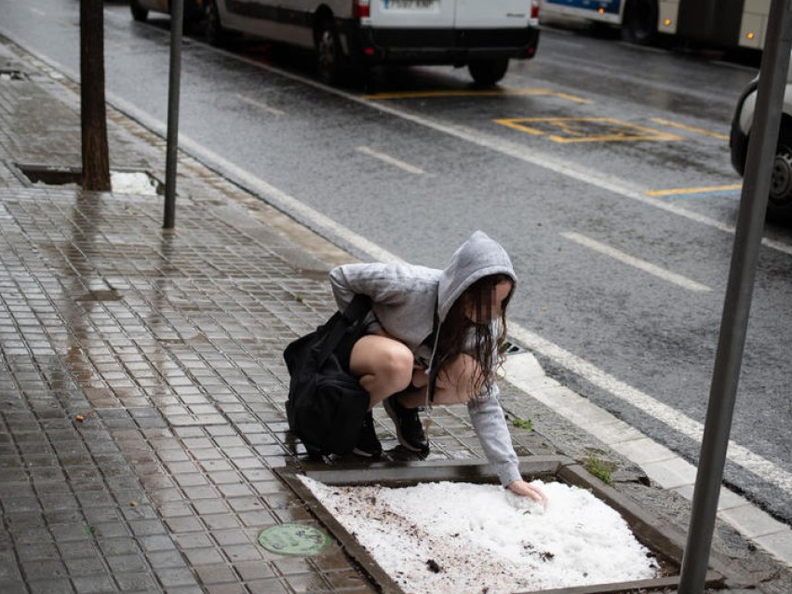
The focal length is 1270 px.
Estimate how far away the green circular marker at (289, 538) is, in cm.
409.4
